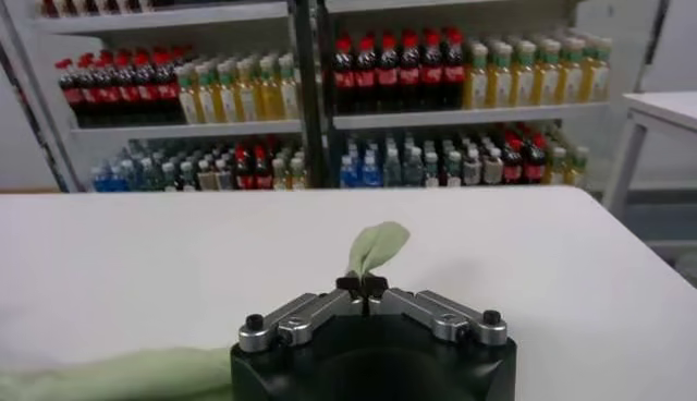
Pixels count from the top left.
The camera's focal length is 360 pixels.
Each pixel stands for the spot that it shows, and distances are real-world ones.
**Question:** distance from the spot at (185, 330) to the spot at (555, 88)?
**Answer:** 122 cm

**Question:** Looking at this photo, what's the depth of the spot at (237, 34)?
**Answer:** 140 cm

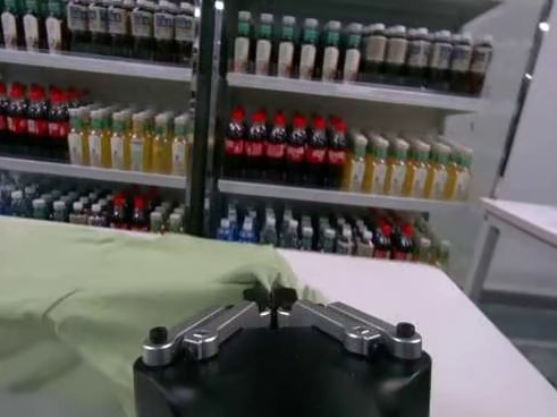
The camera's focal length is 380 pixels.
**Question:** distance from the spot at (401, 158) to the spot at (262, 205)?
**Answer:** 55 cm

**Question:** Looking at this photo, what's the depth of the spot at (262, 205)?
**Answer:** 152 cm

